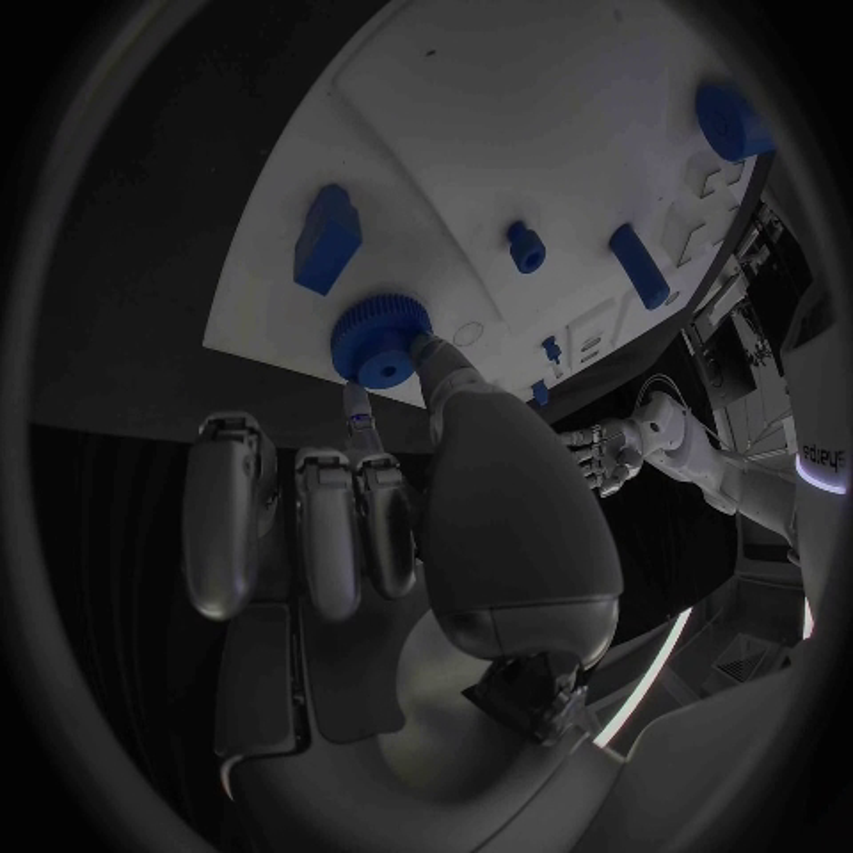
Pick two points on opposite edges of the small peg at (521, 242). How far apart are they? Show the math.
True size: about 1.7 cm
Edge pixels: (512, 226), (537, 269)
Size in the image = sqrt((537 - 512)^2 + (269 - 226)^2) = 50 px
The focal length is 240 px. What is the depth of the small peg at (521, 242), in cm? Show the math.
Depth = focal length * true size / size in the image = 240 * 1.7 / 50 = 8.2 cm
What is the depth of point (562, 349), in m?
0.231
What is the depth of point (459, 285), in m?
0.122
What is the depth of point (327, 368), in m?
0.149
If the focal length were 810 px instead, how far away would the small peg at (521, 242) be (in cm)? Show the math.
Depth = focal length * true size / size in the image = 810 * 1.7 / 50 = 27.5 cm
